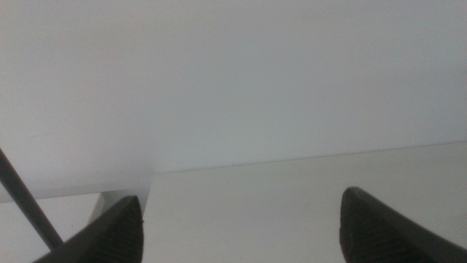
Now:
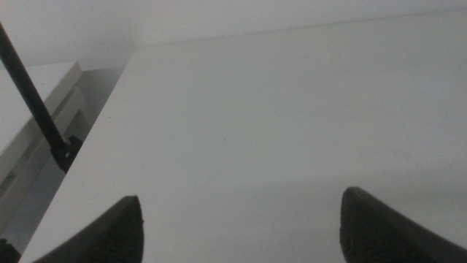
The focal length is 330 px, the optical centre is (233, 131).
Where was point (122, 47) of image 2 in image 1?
[141, 173]
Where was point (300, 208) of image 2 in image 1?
out of view
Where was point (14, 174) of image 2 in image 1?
out of view
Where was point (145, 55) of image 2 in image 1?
[162, 183]
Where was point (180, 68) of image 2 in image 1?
[197, 207]
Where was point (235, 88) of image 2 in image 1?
[249, 244]
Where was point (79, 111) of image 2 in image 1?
hidden
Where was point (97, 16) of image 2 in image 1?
[119, 152]
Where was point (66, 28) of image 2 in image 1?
[90, 161]
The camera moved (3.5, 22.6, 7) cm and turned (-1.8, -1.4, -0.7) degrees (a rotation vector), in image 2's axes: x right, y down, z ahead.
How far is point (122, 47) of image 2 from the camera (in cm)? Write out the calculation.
In image 1: (141, 173)
Lens distortion: small
Without the rotation = (141, 173) rotated by (1.8, 1.4, 0.7) degrees = (149, 161)
Disparity in y = 161 - 47 = 114 px
Pixels from centre = 161 - 131 = 30 px
Depth = (focal length * move down - pixels from centre * move ahead) / disparity = (330 * 22.6 - 30 * 7) / 114 = (7458 - 210) / 114 = 7248 / 114 = 63.6 cm
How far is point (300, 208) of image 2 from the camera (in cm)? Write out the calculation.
In image 1: out of view, so can't triangulate
Estimated depth: about 28.1 cm
